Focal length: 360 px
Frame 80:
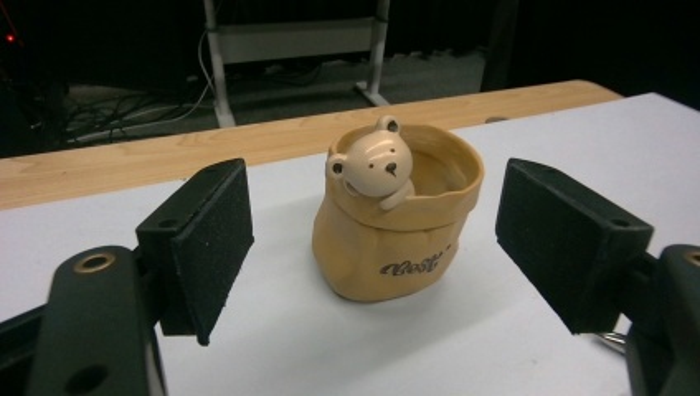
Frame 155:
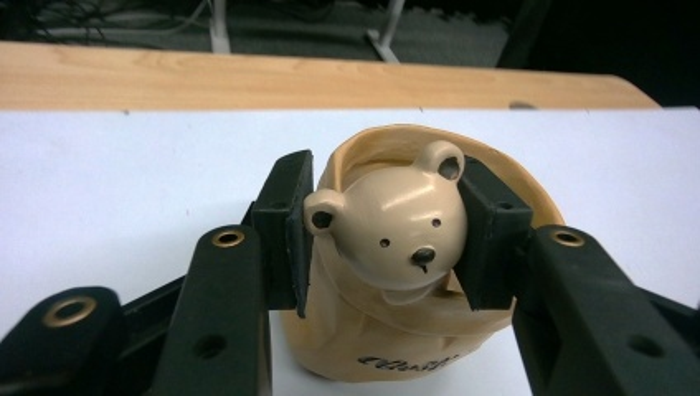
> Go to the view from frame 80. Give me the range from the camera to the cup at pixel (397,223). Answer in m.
Roughly 0.162 metres.
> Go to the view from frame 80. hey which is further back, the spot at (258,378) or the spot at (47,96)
The spot at (47,96).
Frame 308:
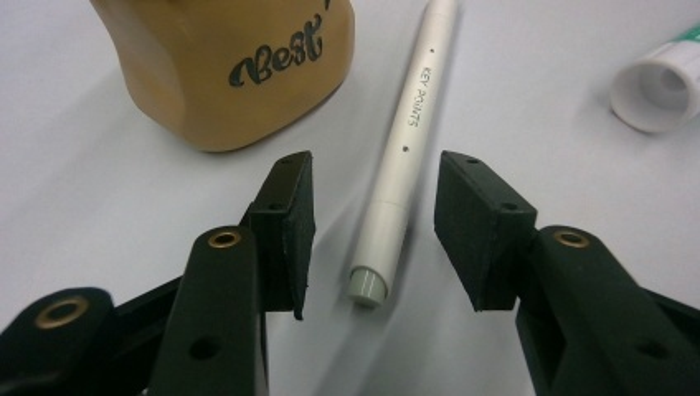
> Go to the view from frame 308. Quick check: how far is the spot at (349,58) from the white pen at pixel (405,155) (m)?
Roughly 0.050 metres.
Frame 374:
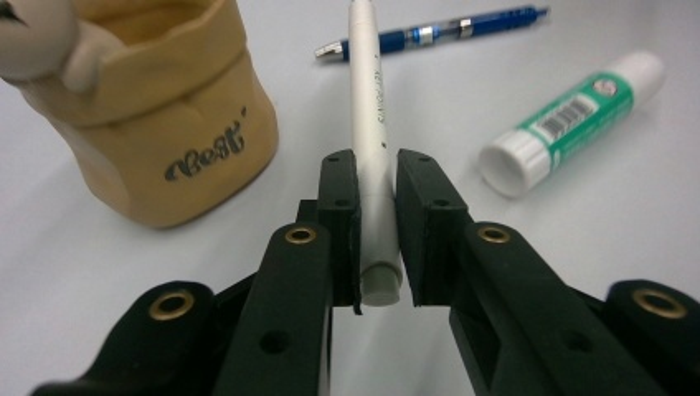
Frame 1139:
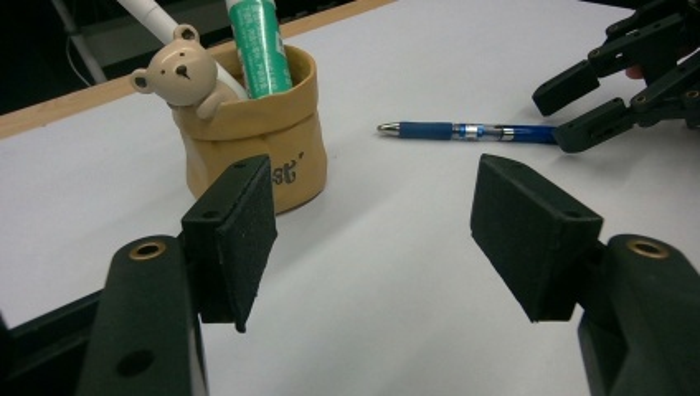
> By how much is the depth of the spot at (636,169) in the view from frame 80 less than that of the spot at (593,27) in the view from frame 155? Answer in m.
0.709 metres.
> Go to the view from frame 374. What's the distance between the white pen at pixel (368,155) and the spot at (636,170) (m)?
Roughly 0.133 metres.
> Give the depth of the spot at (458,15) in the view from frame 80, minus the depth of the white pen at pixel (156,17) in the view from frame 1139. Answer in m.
2.043 metres.
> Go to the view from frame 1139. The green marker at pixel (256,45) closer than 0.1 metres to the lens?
No.
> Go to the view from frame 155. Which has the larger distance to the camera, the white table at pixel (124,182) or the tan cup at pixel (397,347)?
The white table.
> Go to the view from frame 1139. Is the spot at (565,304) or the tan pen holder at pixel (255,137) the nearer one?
The spot at (565,304).
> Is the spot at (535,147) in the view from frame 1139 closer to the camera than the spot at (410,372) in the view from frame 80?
No.
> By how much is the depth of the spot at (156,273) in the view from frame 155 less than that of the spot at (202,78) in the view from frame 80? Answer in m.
1.427 metres.
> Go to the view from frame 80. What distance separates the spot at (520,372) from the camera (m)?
Roughly 0.181 metres.
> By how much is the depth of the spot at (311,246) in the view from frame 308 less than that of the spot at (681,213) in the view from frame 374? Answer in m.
0.042 metres.
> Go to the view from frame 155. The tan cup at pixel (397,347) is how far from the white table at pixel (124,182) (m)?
Roughly 0.154 metres.
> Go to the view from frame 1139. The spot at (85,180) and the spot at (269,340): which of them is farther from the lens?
The spot at (85,180).
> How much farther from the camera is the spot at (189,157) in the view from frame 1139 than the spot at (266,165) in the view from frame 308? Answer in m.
0.064 metres.
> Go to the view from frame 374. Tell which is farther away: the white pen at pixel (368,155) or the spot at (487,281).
The white pen at pixel (368,155).
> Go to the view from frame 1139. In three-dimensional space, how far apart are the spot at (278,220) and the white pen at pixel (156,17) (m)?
Roughly 0.122 metres.
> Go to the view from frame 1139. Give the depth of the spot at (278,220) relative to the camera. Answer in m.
Roughly 0.215 metres.
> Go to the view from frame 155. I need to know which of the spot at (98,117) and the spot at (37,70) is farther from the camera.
The spot at (37,70).
